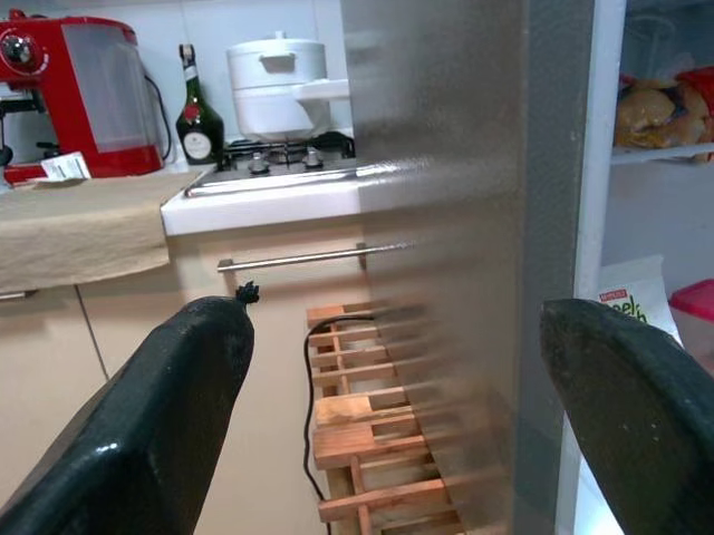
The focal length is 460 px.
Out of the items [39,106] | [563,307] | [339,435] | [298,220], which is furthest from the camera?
[39,106]

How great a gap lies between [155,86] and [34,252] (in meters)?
0.595

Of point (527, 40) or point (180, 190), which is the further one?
point (180, 190)

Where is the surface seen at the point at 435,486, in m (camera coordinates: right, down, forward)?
(0.053, 0.160, 0.325)

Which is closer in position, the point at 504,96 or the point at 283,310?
the point at 504,96

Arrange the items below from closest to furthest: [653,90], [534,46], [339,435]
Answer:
[534,46]
[653,90]
[339,435]

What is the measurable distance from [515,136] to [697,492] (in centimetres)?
11.6

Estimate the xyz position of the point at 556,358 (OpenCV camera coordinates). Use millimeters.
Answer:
(41, 19, 95)

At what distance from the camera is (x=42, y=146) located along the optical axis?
3.156 ft

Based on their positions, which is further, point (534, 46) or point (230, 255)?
point (230, 255)

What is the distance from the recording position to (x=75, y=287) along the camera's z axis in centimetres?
57.3

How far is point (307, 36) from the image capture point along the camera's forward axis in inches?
39.64

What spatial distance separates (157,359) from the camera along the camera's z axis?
0.068 metres

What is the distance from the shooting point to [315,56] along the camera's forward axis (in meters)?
0.817

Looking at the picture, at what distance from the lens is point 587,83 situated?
5.52 inches

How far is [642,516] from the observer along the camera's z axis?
0.228 ft

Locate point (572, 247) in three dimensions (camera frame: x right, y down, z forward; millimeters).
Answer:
(75, -6, 160)

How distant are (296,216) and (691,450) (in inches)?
21.09

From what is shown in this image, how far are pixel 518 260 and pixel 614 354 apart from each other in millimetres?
90

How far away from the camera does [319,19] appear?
1.000 meters

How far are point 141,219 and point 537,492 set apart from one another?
19.94 inches

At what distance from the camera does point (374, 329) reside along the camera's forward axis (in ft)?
1.857

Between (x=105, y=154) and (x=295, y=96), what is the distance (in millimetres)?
374
